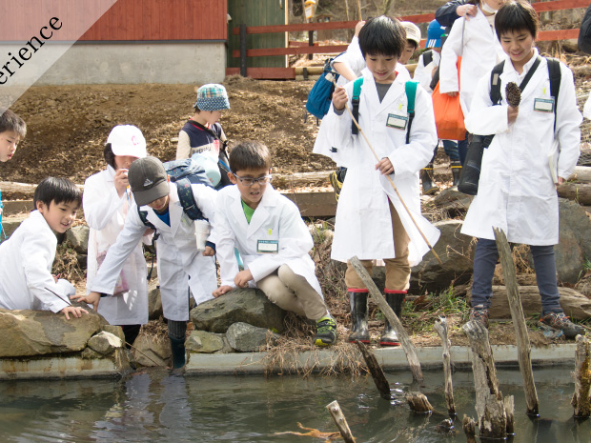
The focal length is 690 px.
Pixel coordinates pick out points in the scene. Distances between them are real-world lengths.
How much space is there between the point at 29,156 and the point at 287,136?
3.70m

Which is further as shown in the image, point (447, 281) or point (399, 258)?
point (447, 281)

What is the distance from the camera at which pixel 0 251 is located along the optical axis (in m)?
4.61

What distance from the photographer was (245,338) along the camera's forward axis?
14.8ft

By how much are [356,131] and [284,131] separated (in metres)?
5.55

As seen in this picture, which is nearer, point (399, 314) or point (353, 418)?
point (353, 418)

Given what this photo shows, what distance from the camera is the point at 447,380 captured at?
3.49m

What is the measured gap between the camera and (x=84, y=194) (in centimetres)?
496

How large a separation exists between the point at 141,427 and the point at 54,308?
121 cm

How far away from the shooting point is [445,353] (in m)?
3.52

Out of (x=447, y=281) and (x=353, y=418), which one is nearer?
(x=353, y=418)

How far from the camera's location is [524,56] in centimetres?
437

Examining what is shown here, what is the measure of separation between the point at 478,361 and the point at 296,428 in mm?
985

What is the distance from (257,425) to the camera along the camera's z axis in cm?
358

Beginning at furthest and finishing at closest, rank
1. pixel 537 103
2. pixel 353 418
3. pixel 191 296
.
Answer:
pixel 191 296 → pixel 537 103 → pixel 353 418

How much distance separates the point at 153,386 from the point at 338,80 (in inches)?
100

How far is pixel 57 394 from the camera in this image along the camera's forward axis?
13.7 feet

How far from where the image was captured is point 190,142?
5.57 meters

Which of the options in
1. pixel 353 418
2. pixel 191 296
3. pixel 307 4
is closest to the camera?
pixel 353 418

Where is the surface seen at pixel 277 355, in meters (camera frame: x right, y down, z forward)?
(-0.11, 0.86, 4.37)

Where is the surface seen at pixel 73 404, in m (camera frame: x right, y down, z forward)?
(-1.29, 1.07, 4.01)

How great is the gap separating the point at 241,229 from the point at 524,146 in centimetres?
190

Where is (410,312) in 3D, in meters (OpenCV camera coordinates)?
(0.86, 0.68, 5.15)
